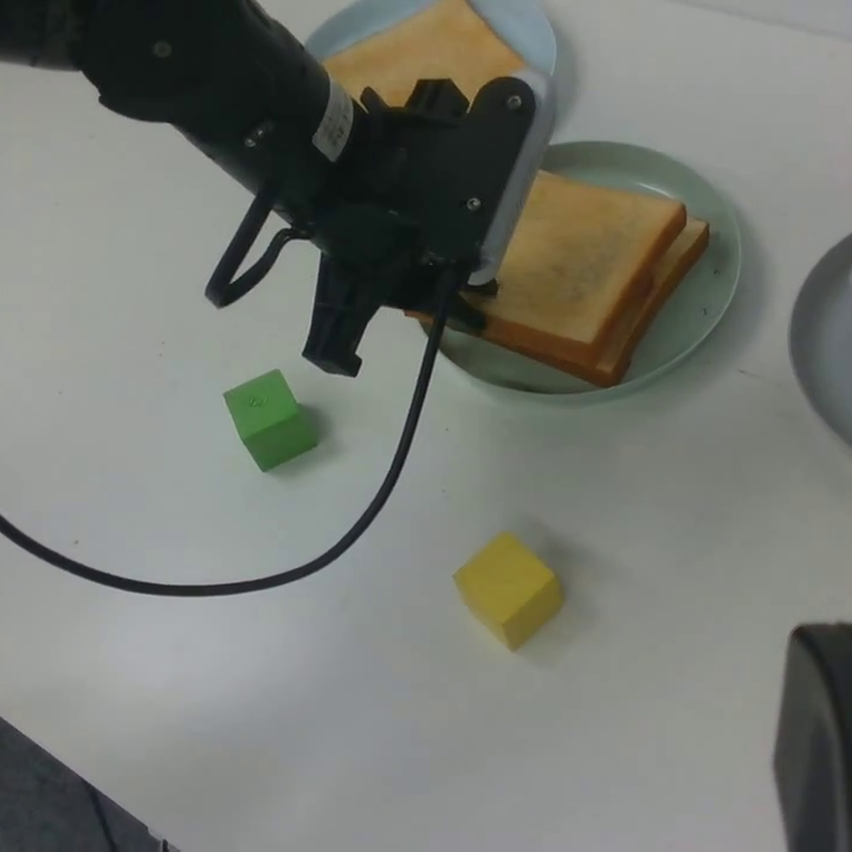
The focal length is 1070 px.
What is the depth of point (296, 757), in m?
0.51
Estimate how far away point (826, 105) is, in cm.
65.5
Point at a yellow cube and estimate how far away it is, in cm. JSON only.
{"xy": [508, 583], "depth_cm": 49.5}
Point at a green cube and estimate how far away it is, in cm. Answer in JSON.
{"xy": [276, 430], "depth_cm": 57.5}
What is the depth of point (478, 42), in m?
0.72
